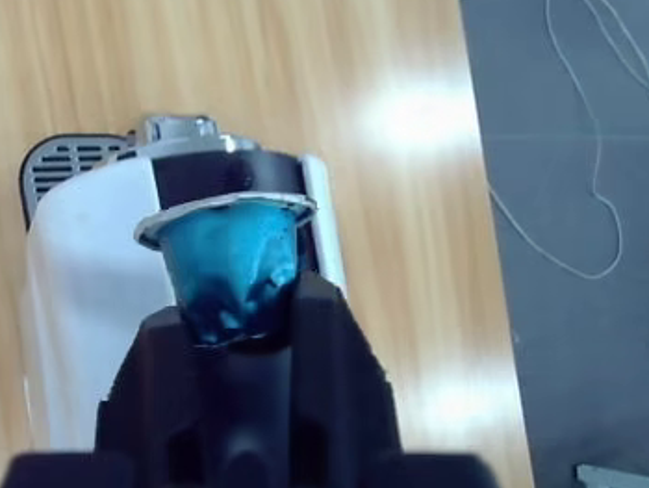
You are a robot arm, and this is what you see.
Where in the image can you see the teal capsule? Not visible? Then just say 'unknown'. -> 229,268
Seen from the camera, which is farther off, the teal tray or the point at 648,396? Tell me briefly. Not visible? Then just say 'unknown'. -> unknown
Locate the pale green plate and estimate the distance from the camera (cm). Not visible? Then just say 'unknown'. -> unknown
